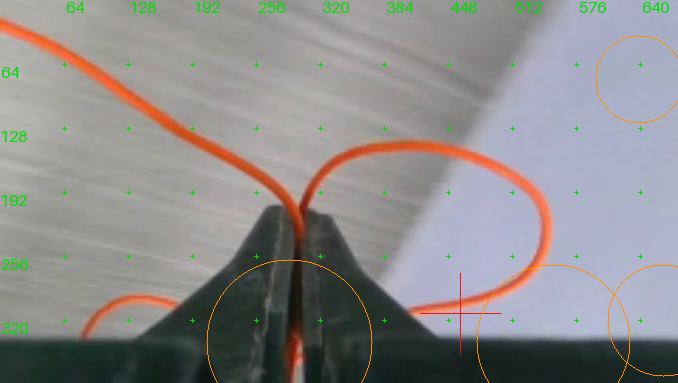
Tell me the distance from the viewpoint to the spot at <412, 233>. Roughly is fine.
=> 16 inches.
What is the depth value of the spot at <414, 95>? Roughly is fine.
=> 14 inches.
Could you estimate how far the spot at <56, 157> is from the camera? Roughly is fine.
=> 12 inches.
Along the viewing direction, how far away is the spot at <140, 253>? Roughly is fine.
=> 13 inches.
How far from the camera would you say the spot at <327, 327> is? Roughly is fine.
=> 3 inches.
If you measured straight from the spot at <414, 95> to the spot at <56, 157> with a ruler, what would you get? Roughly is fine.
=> 7 inches.
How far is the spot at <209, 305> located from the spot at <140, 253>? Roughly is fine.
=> 10 inches.
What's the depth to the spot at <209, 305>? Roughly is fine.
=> 4 inches.
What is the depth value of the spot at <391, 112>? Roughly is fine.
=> 14 inches.
